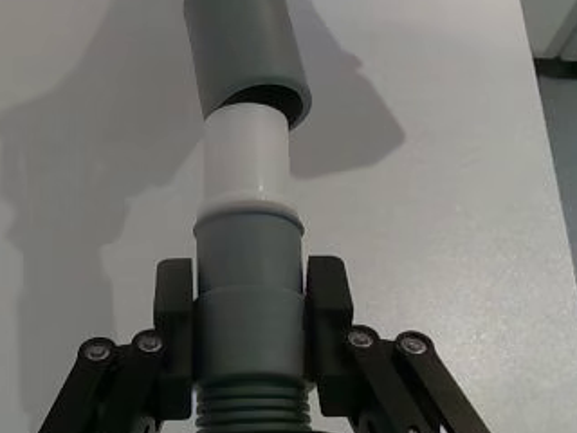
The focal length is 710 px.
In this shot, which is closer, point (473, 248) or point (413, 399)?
point (413, 399)

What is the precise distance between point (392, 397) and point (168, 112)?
0.170 meters

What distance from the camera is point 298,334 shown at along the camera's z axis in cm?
16.1

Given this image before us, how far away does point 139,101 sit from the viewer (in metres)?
0.280

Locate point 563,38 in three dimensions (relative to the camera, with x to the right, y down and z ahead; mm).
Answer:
(539, -351, 1439)

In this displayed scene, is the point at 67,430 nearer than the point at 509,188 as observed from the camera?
Yes

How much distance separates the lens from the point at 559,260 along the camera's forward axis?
0.923 feet

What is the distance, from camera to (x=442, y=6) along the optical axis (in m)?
0.340

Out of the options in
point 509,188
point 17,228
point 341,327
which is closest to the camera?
point 341,327

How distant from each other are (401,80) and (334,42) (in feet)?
0.111

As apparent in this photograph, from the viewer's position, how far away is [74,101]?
0.274m

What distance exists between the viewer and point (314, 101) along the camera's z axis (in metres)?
0.297

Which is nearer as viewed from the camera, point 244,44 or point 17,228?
point 244,44

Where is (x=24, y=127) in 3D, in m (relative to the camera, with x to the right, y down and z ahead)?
(-0.101, -0.034, 0.264)

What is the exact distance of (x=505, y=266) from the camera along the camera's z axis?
0.276 m

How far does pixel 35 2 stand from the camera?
29.4 cm

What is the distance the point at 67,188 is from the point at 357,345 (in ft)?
0.469

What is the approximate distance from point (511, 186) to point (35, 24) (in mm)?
208

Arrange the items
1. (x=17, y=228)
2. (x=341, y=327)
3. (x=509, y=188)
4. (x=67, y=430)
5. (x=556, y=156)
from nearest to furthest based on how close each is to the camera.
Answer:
(x=67, y=430), (x=341, y=327), (x=17, y=228), (x=509, y=188), (x=556, y=156)

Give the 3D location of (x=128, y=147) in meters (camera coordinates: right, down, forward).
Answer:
(-0.062, -0.027, 0.269)

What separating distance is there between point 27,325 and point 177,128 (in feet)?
0.314

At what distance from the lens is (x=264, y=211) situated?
0.556ft
